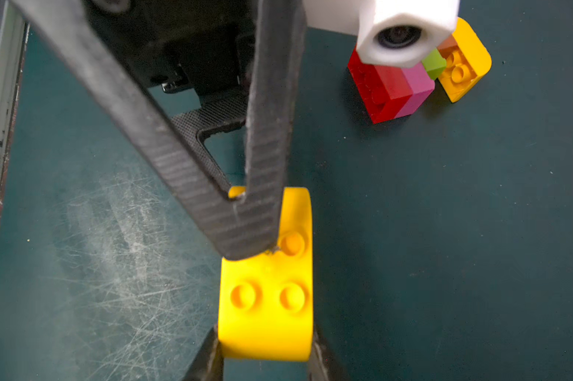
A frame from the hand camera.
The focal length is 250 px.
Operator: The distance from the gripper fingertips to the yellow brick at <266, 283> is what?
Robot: about 24 mm
